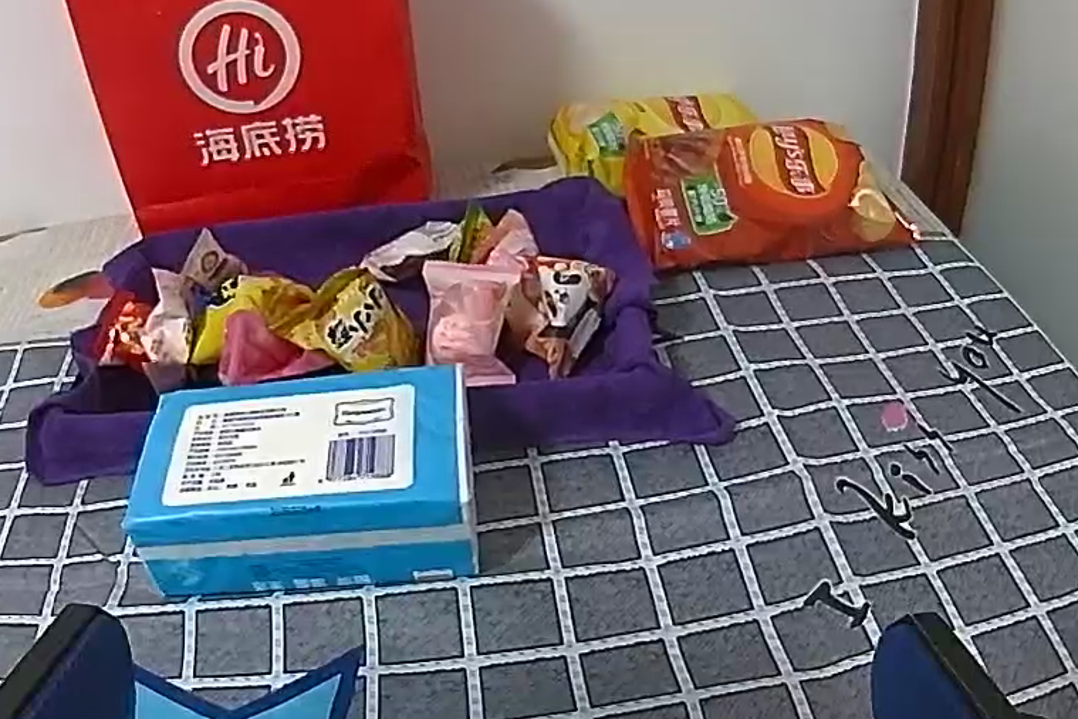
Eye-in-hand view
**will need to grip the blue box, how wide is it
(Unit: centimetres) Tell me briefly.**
Roughly 9.8 cm.

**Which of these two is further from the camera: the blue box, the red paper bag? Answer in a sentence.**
I'd go with the red paper bag.

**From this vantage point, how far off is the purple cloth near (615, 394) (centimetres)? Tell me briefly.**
Close to 43.6 cm.

